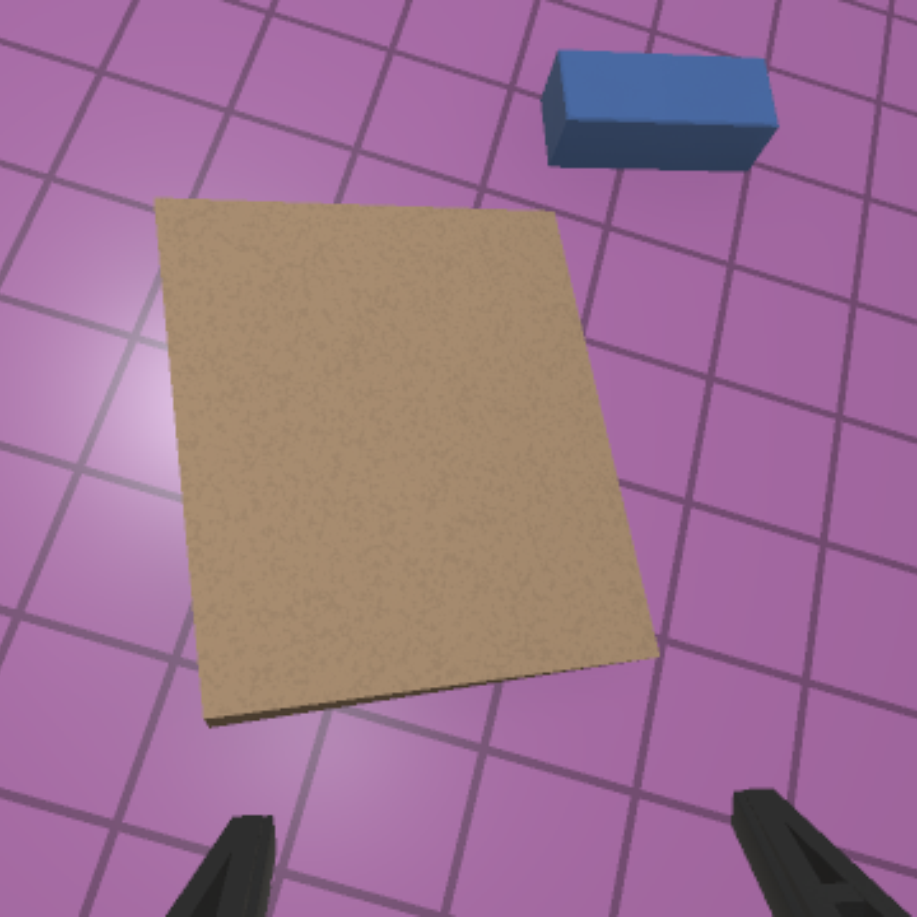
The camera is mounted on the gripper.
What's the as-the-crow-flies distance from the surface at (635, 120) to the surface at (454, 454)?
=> 131 millimetres.
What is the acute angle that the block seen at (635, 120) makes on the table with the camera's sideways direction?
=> 4 deg.
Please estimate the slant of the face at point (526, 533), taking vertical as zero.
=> 80 deg.
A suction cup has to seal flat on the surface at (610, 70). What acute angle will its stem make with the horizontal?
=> 90 deg.
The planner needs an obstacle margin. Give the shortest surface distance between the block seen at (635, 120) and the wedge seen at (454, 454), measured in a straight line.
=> 18 millimetres.
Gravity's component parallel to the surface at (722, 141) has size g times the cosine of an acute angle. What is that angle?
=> 0 deg.
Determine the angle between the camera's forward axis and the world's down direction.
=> 22 deg.
